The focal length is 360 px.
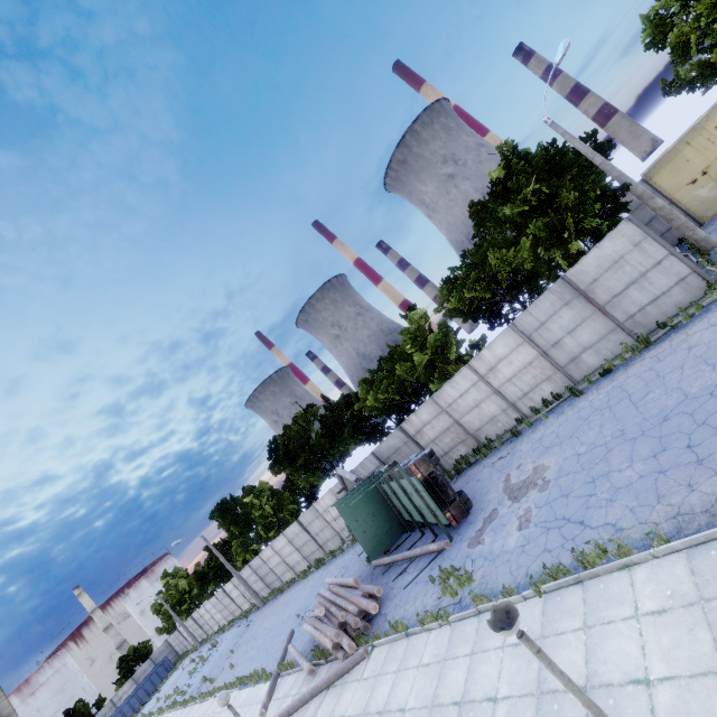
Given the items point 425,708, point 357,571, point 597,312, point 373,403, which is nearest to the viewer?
point 425,708

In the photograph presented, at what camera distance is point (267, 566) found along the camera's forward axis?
3397 cm

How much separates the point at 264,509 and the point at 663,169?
3649 cm

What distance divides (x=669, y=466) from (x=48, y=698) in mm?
107500

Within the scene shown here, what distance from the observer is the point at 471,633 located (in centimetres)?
884

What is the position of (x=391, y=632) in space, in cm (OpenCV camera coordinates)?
(109, 907, 1188)

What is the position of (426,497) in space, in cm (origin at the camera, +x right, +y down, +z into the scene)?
(257, 529, 1359)

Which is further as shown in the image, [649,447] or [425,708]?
[649,447]

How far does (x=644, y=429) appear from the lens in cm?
950

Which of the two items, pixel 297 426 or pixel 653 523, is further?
pixel 297 426

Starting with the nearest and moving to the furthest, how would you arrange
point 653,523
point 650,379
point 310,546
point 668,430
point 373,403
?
point 653,523
point 668,430
point 650,379
point 373,403
point 310,546

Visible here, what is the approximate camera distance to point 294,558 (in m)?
31.2

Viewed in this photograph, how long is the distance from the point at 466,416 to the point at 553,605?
11112 millimetres

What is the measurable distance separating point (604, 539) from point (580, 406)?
679 cm

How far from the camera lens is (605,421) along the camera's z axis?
11297 millimetres

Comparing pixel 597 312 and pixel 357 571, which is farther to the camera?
pixel 357 571

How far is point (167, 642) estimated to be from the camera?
58.9 metres

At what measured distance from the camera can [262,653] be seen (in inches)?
870

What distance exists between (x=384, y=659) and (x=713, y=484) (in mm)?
9963

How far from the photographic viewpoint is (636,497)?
7.93 meters

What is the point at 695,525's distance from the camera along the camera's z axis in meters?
6.39

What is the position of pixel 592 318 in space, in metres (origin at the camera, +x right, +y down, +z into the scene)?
(9.31, -1.59, 14.29)

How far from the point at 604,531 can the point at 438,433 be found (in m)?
11.6
